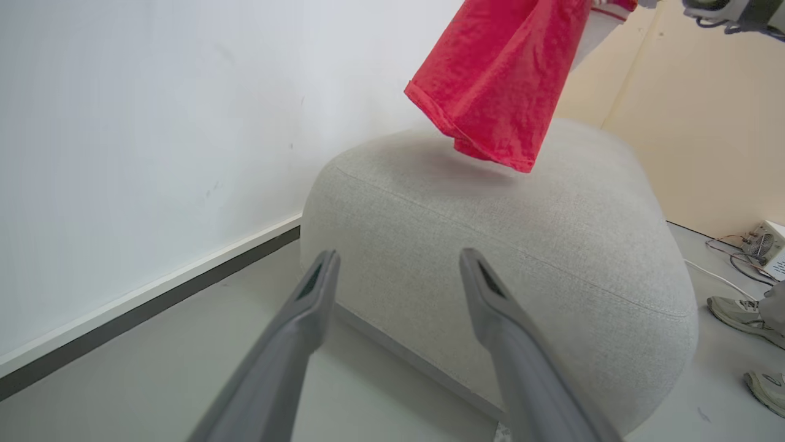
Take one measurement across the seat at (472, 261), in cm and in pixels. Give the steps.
Actual size ≈ 55.2 cm
Edge pixels: (300, 239), (693, 290)
Apparent size = √((693 − 300)² + (290 − 239)²) = 396 px
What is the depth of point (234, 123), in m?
0.530
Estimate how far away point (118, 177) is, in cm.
41.4
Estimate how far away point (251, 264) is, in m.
0.702
